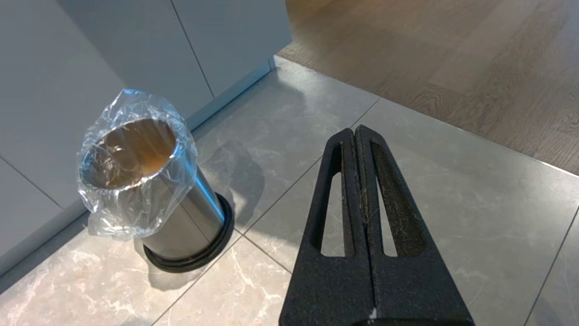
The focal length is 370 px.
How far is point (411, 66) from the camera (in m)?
1.230
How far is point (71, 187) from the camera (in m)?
0.866
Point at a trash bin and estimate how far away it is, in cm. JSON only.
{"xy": [149, 195], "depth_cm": 65.5}
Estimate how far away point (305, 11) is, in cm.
155.7
